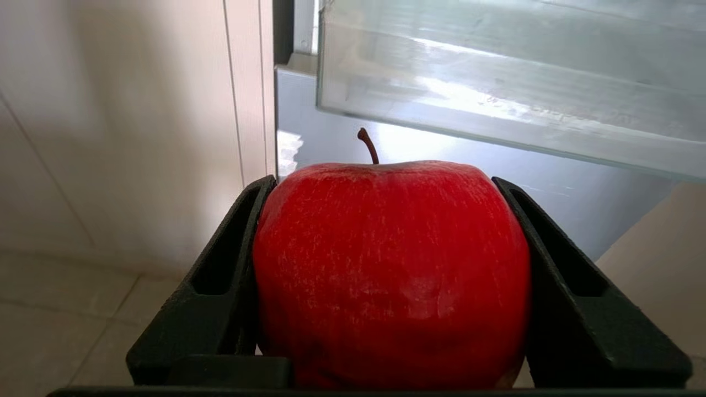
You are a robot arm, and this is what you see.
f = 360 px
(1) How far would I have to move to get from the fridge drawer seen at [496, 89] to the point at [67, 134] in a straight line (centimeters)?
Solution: 81.1 cm
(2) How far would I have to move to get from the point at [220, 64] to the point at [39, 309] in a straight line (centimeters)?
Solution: 91.8 cm
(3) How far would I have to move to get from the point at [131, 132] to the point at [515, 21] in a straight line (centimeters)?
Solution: 69.8 cm
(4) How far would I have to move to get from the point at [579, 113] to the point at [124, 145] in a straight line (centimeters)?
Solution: 77.1 cm
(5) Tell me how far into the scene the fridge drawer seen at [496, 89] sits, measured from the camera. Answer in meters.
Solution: 0.283 m
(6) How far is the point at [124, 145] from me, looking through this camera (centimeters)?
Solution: 71.0 cm
